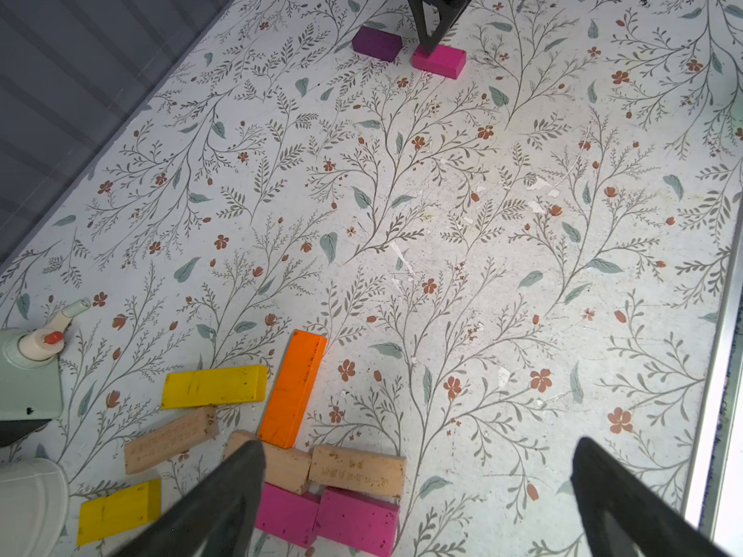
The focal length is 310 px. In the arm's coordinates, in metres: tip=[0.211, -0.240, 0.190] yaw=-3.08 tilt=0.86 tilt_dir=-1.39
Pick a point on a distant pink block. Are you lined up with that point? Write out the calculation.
Distant pink block: pixel (439, 60)
Spot straight below the gripper: (444, 426)
Error right in the picture ≈ 0.008 m
Error up in the picture ≈ 0.371 m
Picture right, in the arm's axes = (cos(yaw), sin(yaw)) = (cos(-3.08), sin(-3.08)) = (-0.998, -0.062)
Picture up, in the arm's axes = (-sin(yaw), cos(yaw)) = (0.062, -0.998)
Move = error right × picture right + error up × picture up = 0.008 × (-0.998, -0.062) + 0.371 × (0.062, -0.998) = (0.015, -0.371) m
Target = tip + move = (0.211, -0.240) + (0.015, -0.371) = (0.226, -0.611) m
Length of the move = √(0.015² + (-0.371)²) = 0.371 m
Lined up (within 0.02 m)? 0.371 ≥ 0.02, so no
